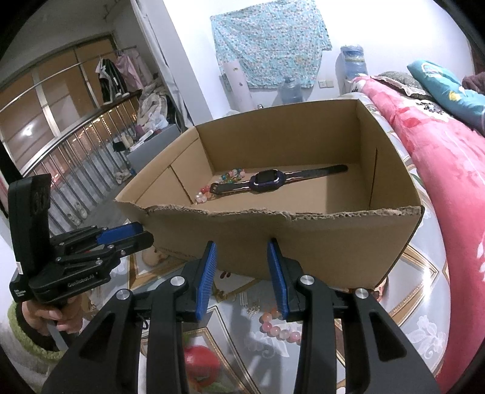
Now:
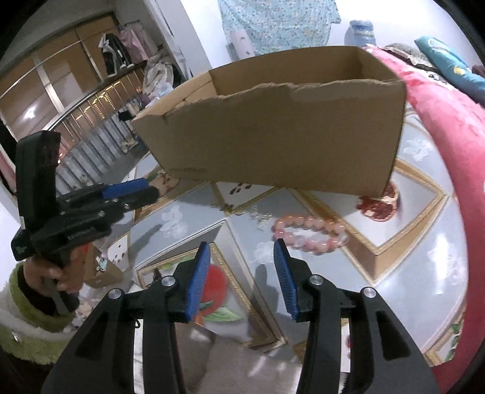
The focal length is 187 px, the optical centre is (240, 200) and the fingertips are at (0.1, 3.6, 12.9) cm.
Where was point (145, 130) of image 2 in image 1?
[128, 213]
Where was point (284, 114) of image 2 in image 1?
[275, 233]
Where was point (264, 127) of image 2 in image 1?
[254, 240]
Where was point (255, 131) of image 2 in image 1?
[244, 241]
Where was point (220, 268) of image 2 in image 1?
[213, 351]
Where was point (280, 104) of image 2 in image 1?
[275, 227]
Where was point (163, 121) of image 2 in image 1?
[146, 214]
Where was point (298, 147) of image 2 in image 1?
[288, 256]
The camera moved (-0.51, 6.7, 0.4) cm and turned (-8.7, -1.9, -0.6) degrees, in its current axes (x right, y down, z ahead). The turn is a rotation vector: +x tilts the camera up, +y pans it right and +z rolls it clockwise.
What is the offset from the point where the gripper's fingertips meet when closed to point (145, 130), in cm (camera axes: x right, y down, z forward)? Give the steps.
In image 1: (128, 213)
Lens distortion: too large to triangulate
Estimated depth: about 20.2 cm
Right of the camera: about -12.0 cm
Down from the camera: about -8.9 cm
Offset = (right, down, depth) - fingertips = (-12.0, -8.9, 20.2) - (0.1, 3.6, 12.9) = (-12.1, -12.5, 7.3) cm
Between the fingers? no
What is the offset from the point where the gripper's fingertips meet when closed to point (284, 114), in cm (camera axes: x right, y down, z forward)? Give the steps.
In image 1: (275, 233)
Lens distortion: too large to triangulate
Estimated depth: about 12.3 cm
Right of the camera: about 3.2 cm
Down from the camera: about -6.3 cm
Offset = (right, down, depth) - fingertips = (3.2, -6.3, 12.3) - (0.1, 3.6, 12.9) = (3.1, -9.9, -0.6) cm
Between the fingers? no
